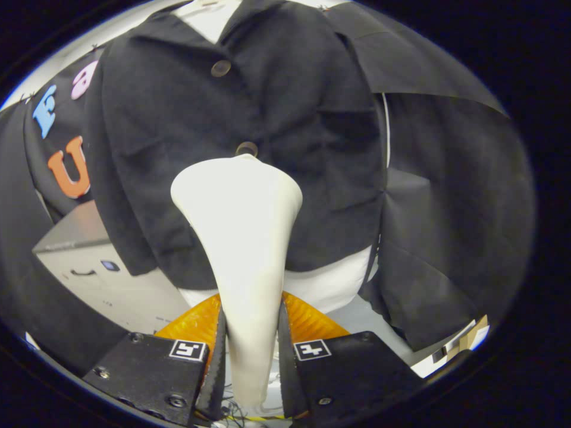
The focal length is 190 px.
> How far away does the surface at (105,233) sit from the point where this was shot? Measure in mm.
roughly 213 mm
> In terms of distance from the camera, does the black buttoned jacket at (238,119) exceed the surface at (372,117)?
no
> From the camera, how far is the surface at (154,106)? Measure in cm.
roughly 13.6 cm
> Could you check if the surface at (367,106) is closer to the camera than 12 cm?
no
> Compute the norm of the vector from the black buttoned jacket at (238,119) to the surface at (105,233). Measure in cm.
roughly 29.8 cm
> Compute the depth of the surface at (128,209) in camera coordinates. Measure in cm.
roughly 18.1 cm
